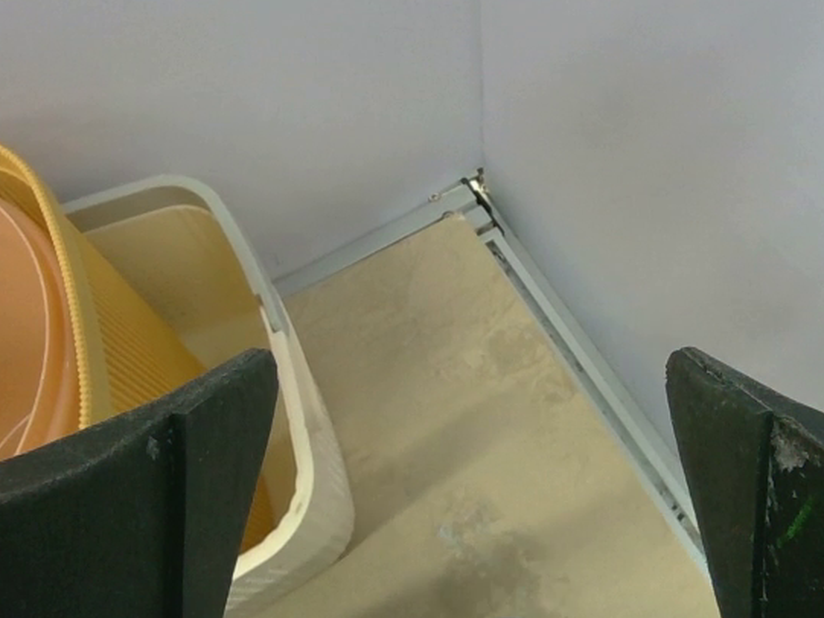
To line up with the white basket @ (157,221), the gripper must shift left.
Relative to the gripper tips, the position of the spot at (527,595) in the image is lower.
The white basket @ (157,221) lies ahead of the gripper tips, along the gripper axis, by 0.251 metres.
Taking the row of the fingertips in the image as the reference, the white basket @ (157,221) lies above it.
